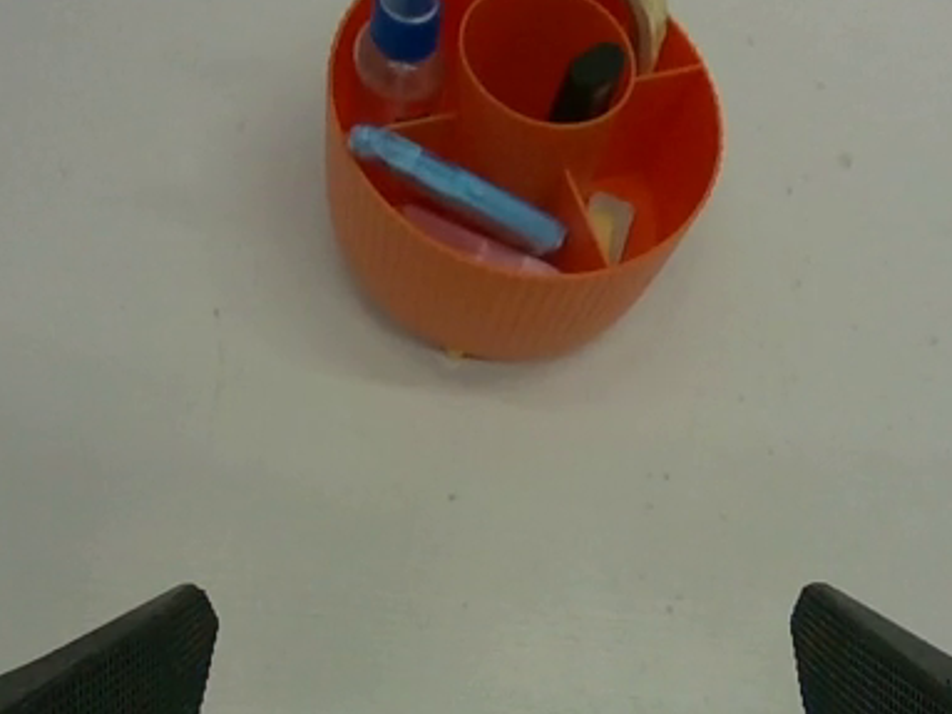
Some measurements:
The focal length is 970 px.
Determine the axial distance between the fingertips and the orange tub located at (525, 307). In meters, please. Around 0.204 meters
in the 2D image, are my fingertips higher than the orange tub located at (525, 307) No
